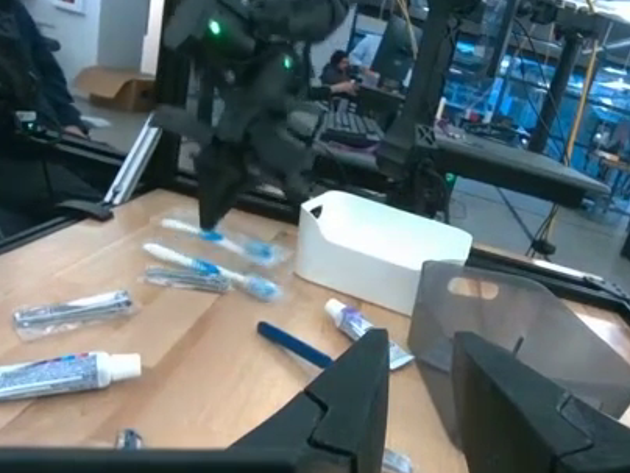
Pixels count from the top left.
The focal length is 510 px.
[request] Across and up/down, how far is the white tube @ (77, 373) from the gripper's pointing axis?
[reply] 209 millimetres to the left / 127 millimetres down
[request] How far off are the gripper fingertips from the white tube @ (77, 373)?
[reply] approx. 305 millimetres
